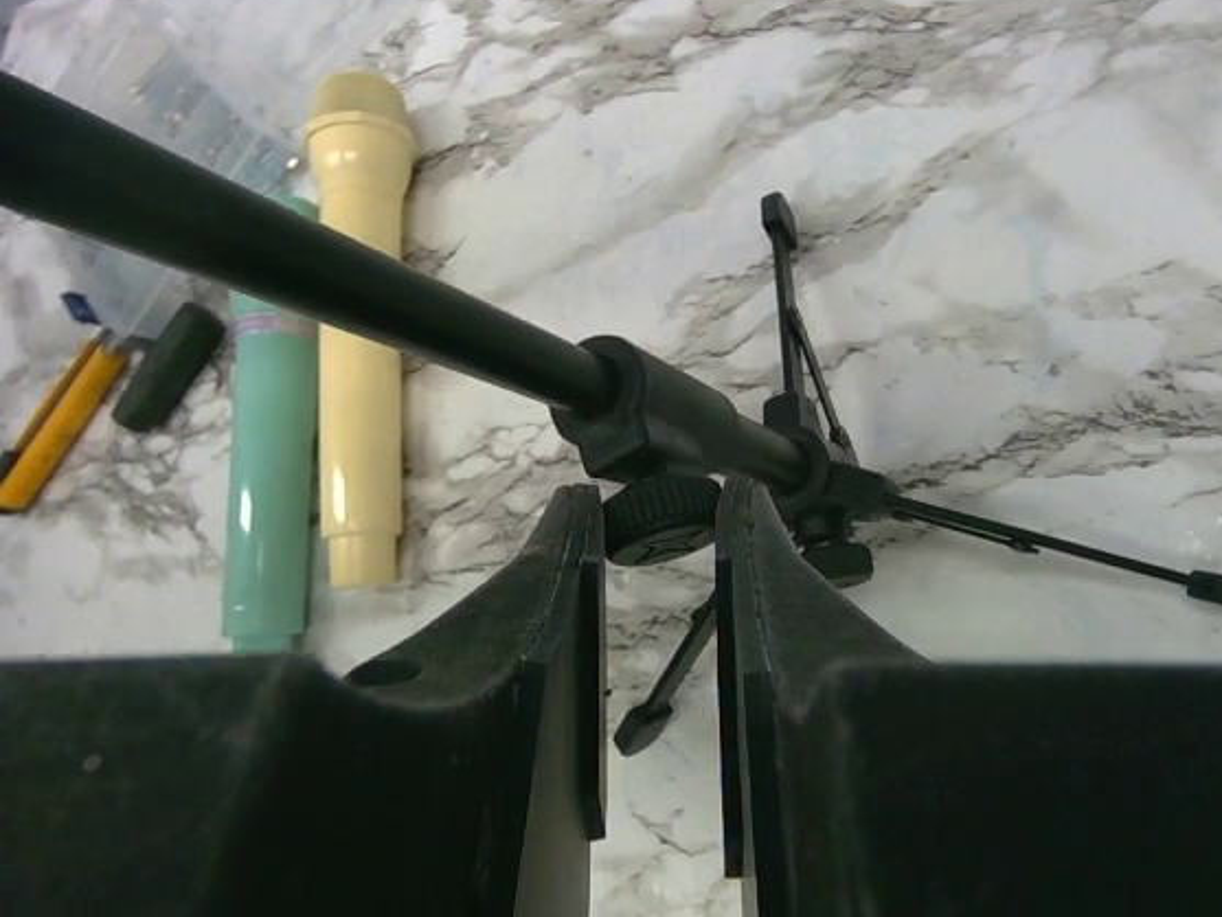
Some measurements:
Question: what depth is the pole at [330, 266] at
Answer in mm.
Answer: About 97 millimeters

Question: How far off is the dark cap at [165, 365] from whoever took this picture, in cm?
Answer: About 44.0 centimeters

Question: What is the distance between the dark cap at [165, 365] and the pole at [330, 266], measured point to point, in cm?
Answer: About 41.7 centimeters

